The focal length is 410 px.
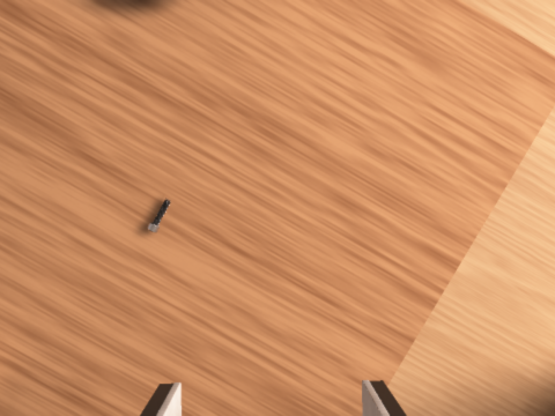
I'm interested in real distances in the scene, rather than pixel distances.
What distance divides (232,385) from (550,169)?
227mm

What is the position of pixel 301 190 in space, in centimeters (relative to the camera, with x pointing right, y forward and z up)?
(1.4, 23.7, 1.0)

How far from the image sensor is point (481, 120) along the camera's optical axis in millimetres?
240

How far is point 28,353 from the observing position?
9.25 inches

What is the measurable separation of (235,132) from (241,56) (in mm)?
44

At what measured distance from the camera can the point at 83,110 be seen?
9.09 inches

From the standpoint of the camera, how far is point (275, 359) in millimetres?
240

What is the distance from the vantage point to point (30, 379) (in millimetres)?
235

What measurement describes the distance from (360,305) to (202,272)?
95 millimetres

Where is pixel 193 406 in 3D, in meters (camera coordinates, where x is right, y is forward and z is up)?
(-0.050, 0.240, -0.117)

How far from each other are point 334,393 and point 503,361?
103 mm

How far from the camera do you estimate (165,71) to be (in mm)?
232

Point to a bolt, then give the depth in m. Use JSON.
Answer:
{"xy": [158, 216], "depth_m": 0.230}

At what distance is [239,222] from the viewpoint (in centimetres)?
23.7

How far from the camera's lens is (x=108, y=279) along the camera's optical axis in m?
0.23
